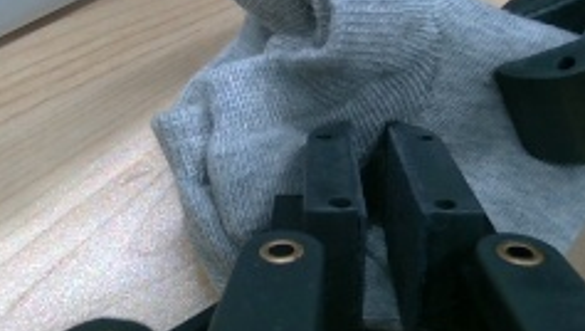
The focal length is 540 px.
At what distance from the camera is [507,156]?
92 mm

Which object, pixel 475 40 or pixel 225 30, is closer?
pixel 475 40

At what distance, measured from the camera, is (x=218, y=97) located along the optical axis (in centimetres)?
9.3

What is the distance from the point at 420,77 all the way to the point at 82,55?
3.60 inches

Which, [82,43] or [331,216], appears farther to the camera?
[82,43]

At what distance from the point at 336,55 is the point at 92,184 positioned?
0.065m

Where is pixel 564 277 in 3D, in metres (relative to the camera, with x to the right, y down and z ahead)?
(0.029, 0.012, 0.056)

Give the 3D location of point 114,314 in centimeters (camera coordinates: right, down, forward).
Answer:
(-3.4, 2.8, 10.6)

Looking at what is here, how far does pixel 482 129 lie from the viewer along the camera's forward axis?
0.301 feet

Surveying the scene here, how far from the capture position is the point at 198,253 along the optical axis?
109 mm

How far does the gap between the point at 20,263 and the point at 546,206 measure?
100 mm

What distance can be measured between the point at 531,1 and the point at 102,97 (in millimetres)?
100

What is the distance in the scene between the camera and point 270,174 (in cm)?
9.2

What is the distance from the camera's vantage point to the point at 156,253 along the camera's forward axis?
11.3 centimetres

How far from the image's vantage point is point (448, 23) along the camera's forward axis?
8.6 cm

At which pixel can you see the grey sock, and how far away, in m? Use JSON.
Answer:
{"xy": [351, 75], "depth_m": 0.089}

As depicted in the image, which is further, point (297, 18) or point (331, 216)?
point (297, 18)

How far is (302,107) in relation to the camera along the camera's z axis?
9.4cm
